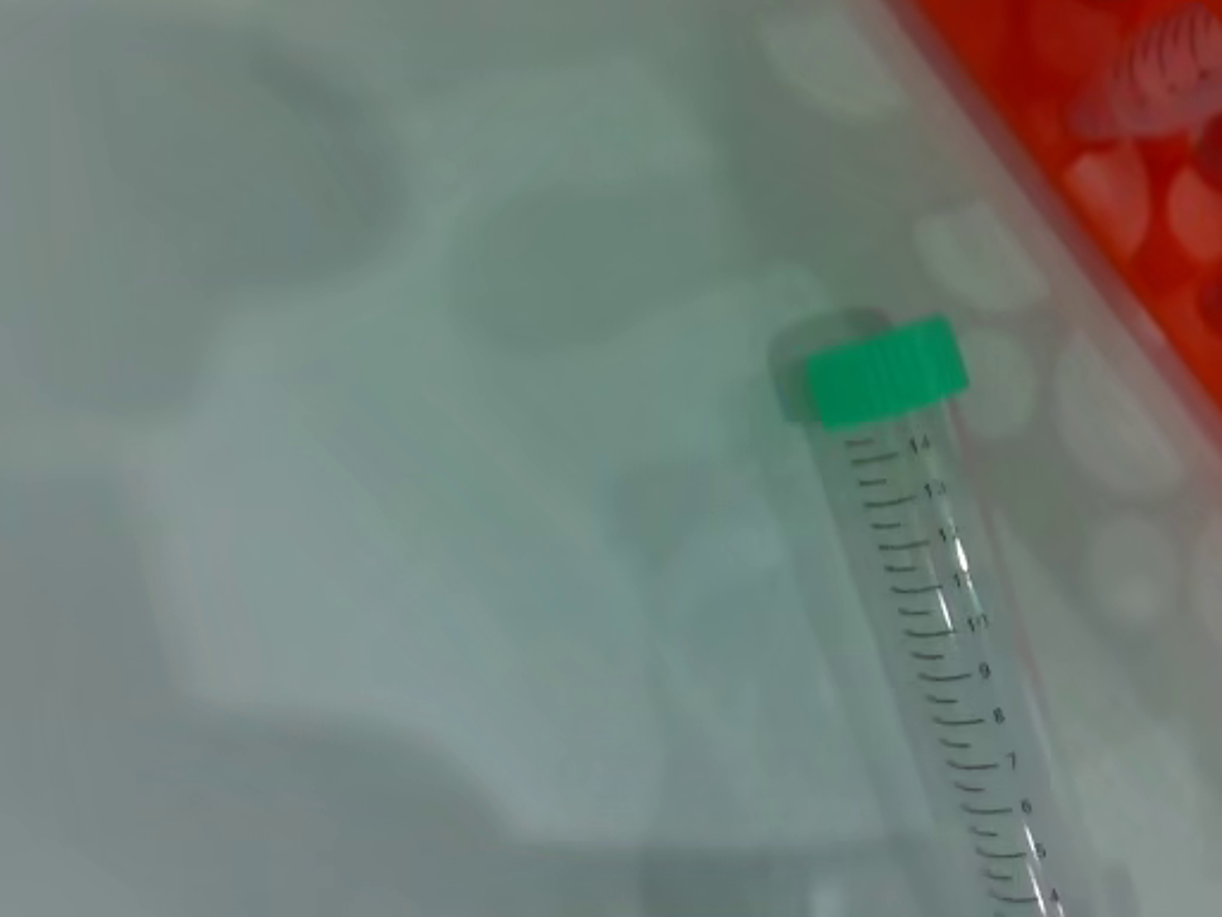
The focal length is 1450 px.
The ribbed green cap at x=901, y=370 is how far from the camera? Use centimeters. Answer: 18.1
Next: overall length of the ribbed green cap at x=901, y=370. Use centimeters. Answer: 2.0
